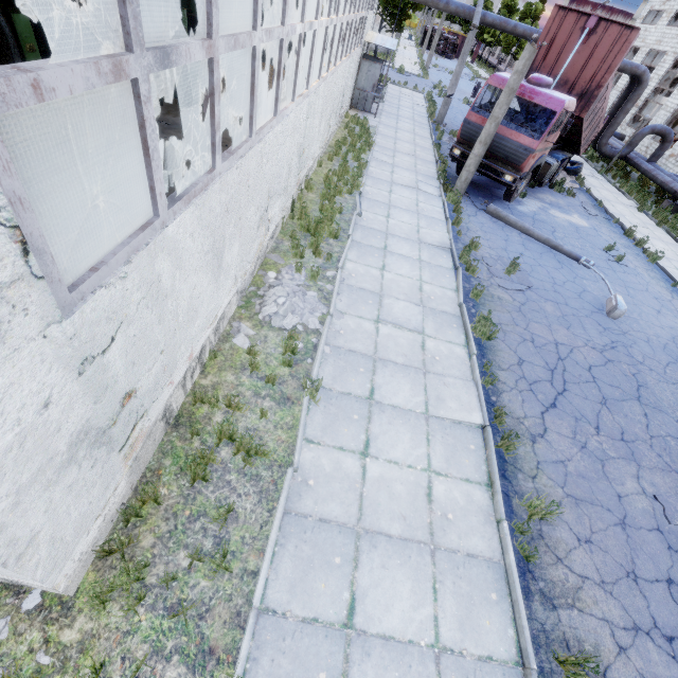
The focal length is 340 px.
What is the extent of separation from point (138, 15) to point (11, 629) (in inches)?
202

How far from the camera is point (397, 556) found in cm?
423

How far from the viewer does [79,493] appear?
2.98 m

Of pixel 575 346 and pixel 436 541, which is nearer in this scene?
pixel 436 541

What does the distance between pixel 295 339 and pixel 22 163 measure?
7271 millimetres

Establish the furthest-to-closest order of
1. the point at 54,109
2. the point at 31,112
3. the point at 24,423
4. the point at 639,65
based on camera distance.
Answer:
the point at 639,65
the point at 54,109
the point at 31,112
the point at 24,423

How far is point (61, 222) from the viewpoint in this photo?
269 inches

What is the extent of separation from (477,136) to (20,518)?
15.3m

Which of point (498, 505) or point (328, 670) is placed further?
point (498, 505)

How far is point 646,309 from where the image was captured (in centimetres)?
1048

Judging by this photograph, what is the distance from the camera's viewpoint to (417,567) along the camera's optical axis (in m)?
4.20

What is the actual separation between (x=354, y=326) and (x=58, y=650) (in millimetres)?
5681

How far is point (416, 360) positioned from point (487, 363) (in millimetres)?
1637

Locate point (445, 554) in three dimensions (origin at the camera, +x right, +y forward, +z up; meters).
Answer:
(1.38, 4.38, -2.78)

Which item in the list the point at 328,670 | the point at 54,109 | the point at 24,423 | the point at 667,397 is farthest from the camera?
the point at 54,109

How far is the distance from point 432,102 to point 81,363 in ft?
94.5

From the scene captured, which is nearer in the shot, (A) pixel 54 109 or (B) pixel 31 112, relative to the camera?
(B) pixel 31 112

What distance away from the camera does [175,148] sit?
10273 millimetres

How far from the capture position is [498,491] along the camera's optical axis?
5000 millimetres

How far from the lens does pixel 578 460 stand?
591cm

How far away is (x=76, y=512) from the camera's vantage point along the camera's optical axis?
3010 mm

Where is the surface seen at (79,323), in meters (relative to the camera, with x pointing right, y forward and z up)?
(-1.84, 2.41, 0.11)

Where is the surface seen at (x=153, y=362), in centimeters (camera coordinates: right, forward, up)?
(-202, 369, -26)
